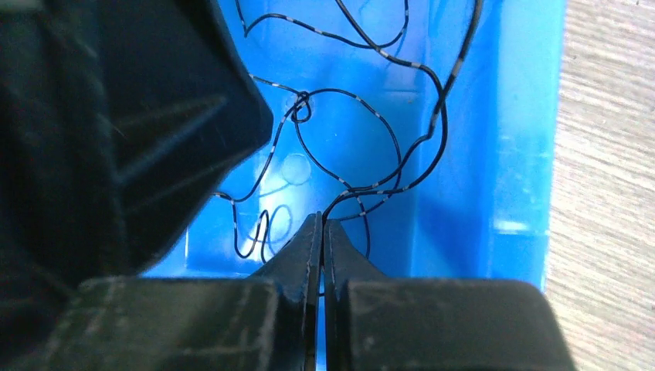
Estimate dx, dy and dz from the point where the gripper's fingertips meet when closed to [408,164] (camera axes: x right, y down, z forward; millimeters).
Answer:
(43, -28, 18)

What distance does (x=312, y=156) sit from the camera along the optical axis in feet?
0.57

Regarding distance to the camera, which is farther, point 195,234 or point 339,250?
point 195,234

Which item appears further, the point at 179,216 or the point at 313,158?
the point at 313,158

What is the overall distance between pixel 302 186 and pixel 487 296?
0.15 m

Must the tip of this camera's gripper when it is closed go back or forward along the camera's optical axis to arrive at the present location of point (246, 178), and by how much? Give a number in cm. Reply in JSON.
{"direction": "forward", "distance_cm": 3.1}

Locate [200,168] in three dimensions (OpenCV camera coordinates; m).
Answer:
(-0.034, -0.005, 0.088)

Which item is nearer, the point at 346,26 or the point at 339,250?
the point at 339,250

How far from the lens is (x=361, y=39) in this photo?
0.17 m

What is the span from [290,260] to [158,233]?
0.113 ft

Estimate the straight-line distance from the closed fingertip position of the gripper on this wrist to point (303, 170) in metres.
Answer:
0.04

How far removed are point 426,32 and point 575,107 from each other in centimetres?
7.8

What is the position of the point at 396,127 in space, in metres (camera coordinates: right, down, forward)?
(0.034, -0.030, 0.168)

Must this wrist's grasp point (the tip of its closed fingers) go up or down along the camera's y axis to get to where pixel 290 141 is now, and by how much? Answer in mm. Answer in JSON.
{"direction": "up", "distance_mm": 41}

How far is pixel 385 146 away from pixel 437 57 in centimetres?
4.9

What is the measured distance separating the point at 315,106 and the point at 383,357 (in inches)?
6.09

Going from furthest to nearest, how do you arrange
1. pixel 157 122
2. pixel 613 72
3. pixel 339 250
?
pixel 613 72
pixel 339 250
pixel 157 122

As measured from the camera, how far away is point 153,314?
32mm

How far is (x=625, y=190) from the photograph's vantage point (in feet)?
0.50

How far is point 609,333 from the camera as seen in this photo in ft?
0.51

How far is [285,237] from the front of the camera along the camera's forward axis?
0.584ft

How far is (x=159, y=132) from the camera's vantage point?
2.72 inches

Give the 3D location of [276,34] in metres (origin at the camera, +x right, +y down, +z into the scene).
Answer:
(-0.028, -0.080, 0.175)

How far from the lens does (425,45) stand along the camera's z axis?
0.17 meters

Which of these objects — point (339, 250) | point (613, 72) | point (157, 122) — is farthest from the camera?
point (613, 72)

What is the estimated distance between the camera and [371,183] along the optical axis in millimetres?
171
